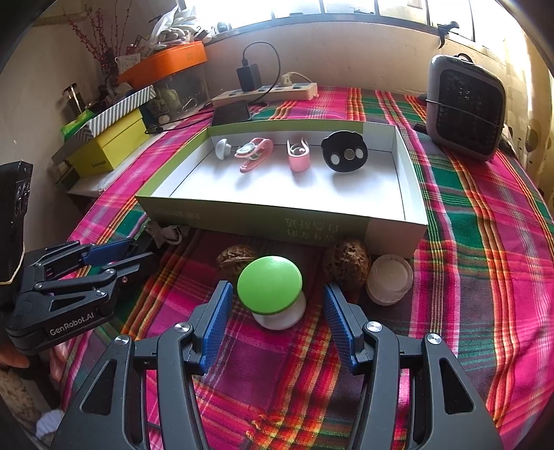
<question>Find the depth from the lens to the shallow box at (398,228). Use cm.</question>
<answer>Roughly 10.8 cm</answer>
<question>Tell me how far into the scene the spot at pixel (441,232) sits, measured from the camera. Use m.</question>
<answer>Roughly 0.131 m</answer>
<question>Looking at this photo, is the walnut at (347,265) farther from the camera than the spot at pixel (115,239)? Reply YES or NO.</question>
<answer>NO</answer>
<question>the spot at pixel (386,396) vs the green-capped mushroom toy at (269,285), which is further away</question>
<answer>The green-capped mushroom toy at (269,285)</answer>
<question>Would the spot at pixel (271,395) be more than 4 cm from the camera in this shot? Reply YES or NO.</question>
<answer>YES</answer>
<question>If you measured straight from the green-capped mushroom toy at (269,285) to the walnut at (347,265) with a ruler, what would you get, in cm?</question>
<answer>Roughly 4.2 cm</answer>
